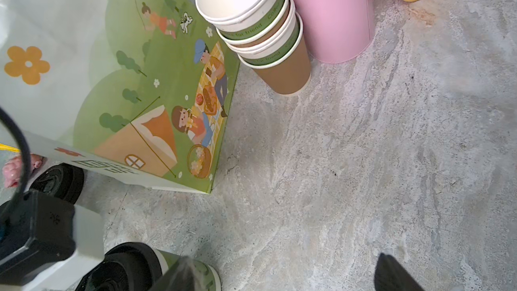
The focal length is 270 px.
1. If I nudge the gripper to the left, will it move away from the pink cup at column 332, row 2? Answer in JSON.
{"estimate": true}
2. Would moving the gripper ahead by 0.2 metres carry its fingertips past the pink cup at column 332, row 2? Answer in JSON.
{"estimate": false}
